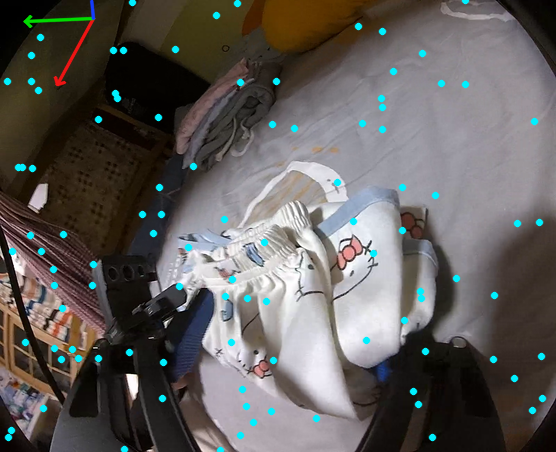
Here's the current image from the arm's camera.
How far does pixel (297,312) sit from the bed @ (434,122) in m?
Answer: 0.136 meters
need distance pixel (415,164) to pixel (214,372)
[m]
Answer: 0.235 meters
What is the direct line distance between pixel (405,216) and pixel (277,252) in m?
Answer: 0.069 meters
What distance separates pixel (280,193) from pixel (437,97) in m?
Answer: 0.163 meters
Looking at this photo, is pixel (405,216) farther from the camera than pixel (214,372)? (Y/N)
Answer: N
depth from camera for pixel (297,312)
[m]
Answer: 0.092 meters
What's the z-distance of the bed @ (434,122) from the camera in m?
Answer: 0.091 meters
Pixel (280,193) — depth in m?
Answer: 0.203 meters
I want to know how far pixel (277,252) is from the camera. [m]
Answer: 0.112 meters
